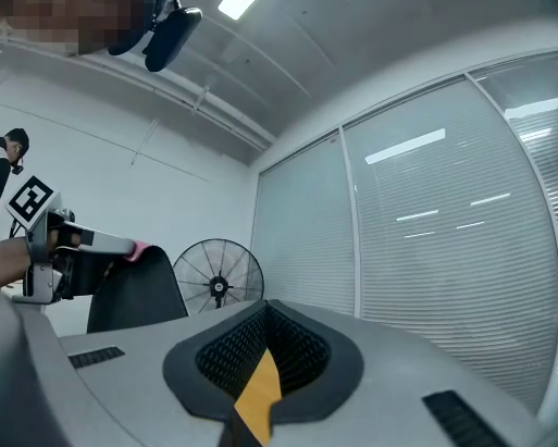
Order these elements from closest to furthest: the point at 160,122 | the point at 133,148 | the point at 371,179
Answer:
the point at 371,179, the point at 133,148, the point at 160,122

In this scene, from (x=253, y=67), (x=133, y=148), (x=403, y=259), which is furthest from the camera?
(x=253, y=67)

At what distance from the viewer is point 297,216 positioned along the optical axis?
1332mm

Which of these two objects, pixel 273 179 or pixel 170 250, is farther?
pixel 273 179

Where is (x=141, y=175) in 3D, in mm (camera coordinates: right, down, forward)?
(-1303, -455, 1251)

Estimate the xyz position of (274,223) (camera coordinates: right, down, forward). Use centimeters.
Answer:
(-4.0, 0.1, 151.0)

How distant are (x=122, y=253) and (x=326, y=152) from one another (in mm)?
1420

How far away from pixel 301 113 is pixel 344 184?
3.747 feet

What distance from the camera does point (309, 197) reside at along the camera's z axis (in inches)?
51.10

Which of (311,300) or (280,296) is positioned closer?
(311,300)

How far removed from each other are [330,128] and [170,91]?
157.9 cm

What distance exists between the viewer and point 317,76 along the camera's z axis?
1643 millimetres

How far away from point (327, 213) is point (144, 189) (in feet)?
5.302

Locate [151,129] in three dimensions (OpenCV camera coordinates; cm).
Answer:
(-138.3, -102.6, 136.6)

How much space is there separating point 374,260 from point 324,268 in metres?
0.320

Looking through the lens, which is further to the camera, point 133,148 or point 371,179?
point 133,148

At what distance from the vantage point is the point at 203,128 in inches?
71.75

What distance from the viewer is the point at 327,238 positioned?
1.083m

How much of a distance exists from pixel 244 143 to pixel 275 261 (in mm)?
1788

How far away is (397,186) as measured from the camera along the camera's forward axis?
826 millimetres

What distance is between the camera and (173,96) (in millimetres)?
1211

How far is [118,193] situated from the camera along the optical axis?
107.5 centimetres

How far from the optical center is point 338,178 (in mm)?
1141
